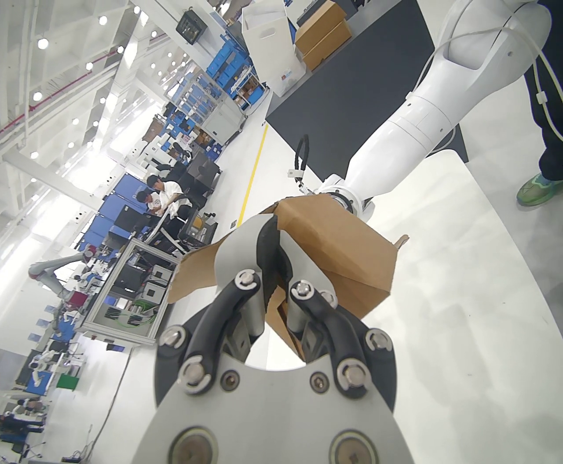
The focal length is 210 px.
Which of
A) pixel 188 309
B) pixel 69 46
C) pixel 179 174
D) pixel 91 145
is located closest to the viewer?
pixel 188 309

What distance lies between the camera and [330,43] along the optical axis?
0.84 meters

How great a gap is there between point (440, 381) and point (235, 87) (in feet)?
23.65

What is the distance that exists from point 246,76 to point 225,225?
5.04 meters

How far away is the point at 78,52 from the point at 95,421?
862.6cm

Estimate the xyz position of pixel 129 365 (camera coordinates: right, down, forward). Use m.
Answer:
(-2.212, 1.988, 3.050)

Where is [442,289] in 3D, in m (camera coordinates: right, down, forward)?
(0.321, 0.106, 0.390)

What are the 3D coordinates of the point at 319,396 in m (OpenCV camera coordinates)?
(0.013, 0.046, 0.058)

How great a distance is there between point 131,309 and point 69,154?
6461mm

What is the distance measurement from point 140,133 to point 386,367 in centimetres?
860.4

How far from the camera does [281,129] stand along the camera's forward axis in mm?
1104

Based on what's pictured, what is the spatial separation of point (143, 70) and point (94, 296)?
7.24 m

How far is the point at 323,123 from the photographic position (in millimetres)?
1048

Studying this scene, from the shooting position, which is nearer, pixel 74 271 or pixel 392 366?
pixel 392 366

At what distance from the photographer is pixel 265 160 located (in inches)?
129.53

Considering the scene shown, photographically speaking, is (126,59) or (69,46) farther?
(126,59)

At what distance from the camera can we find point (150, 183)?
338.8 cm

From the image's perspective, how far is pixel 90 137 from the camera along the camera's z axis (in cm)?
627.0

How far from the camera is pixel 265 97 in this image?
5.70 metres

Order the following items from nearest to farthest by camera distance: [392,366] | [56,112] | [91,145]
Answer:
[392,366]
[56,112]
[91,145]

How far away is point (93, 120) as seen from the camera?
618.8 cm

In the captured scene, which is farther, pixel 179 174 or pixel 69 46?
pixel 69 46

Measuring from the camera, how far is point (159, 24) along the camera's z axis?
527.5 cm
